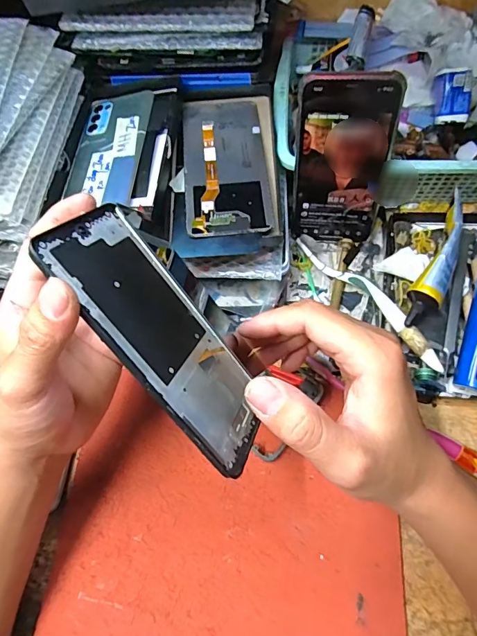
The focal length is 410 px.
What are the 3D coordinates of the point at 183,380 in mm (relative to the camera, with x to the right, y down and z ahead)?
(-31, 35, 232)

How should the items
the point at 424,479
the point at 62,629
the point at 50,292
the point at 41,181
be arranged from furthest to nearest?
1. the point at 41,181
2. the point at 62,629
3. the point at 424,479
4. the point at 50,292

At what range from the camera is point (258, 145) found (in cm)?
37.8

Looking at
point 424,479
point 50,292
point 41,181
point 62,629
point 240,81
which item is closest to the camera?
point 50,292

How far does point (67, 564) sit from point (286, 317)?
0.827 ft

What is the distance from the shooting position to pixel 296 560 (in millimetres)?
298

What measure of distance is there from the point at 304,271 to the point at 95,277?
9.08 inches

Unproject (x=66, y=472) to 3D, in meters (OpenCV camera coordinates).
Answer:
(-0.141, 0.127, 0.340)

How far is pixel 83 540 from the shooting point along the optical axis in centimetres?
31.5

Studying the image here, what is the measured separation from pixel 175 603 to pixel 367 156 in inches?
14.50

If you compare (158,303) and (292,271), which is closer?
(158,303)

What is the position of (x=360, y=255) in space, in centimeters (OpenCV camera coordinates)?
(11.6, -5.9, 39.3)

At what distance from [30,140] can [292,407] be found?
0.958 ft

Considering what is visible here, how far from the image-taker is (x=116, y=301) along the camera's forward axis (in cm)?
22.1

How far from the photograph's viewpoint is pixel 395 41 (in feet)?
1.282

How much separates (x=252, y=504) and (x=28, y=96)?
364 mm

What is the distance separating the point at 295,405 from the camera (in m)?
0.191

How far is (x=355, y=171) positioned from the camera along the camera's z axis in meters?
0.348

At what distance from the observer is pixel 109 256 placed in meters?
0.230

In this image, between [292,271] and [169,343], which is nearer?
[169,343]

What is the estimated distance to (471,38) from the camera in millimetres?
391

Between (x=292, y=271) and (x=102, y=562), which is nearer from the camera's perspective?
(x=102, y=562)

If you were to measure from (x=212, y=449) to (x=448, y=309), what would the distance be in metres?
0.240
